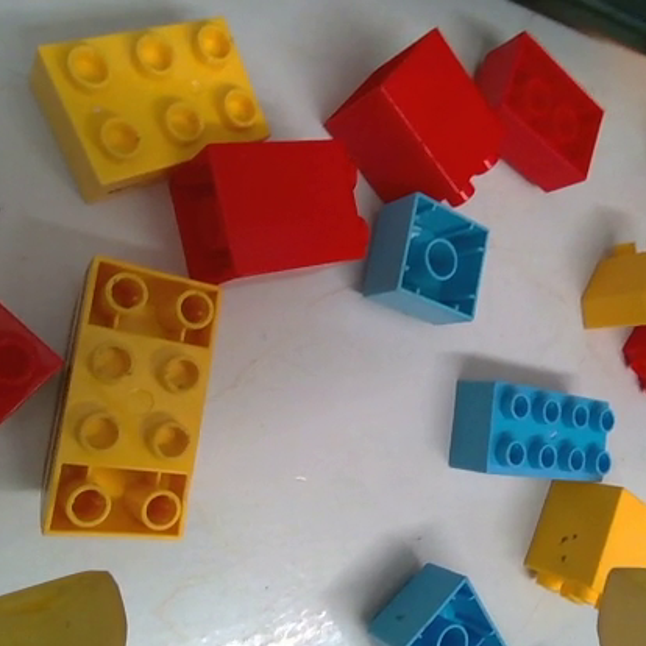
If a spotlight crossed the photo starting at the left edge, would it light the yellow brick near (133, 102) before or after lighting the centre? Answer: before
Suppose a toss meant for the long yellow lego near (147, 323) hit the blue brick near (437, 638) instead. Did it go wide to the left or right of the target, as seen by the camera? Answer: right
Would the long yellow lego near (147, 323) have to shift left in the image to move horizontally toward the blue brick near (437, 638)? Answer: no
